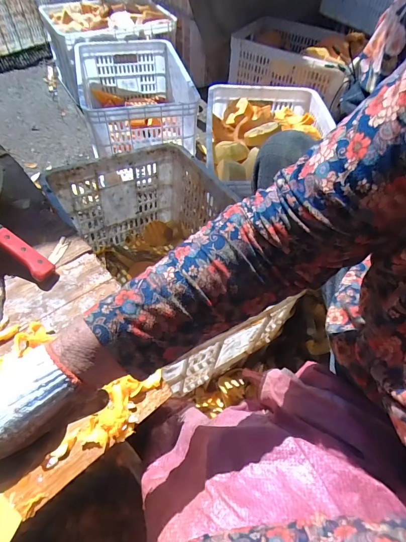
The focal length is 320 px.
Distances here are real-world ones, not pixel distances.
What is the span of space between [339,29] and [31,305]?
5.627ft

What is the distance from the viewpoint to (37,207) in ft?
1.847

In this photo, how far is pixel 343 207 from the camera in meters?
0.220

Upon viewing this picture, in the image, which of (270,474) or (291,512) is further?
(270,474)

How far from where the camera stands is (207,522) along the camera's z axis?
0.896 ft

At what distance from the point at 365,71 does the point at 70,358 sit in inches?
41.80

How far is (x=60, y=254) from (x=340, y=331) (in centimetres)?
41.8

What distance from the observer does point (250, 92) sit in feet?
3.292

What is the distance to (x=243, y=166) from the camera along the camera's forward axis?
0.791 meters

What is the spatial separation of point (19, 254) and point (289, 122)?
808 mm

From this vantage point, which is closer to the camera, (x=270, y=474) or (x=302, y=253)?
(x=302, y=253)

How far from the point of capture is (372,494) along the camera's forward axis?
0.966 ft

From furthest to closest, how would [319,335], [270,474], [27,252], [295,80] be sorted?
[295,80] > [319,335] > [27,252] > [270,474]

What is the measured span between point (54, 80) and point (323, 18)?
1166 millimetres

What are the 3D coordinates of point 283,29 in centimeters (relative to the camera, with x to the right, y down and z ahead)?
(32.1, -95.8, 128.8)

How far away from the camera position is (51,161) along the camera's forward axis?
1132 mm

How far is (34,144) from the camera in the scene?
118.2 cm

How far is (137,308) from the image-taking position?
0.257 metres

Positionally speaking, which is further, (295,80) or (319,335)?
(295,80)

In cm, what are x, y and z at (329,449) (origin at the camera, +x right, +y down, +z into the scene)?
(12.7, 17.9, 32.5)

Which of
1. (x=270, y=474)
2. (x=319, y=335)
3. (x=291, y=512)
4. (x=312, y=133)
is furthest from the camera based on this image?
(x=312, y=133)

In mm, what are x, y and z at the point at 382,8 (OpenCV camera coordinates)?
(798, -1167, 1443)

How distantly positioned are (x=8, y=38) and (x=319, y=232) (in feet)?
6.083
